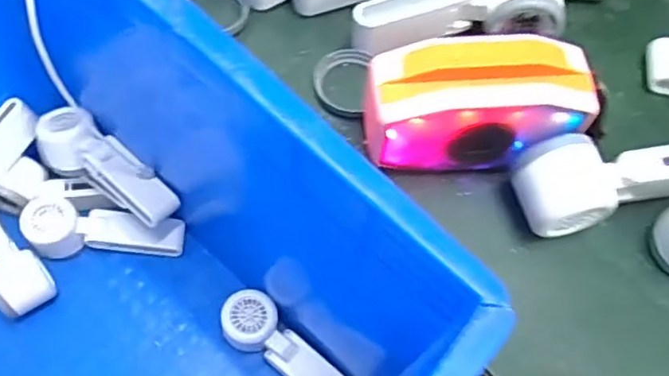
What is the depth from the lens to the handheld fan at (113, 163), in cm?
62.4
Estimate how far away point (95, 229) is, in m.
0.64
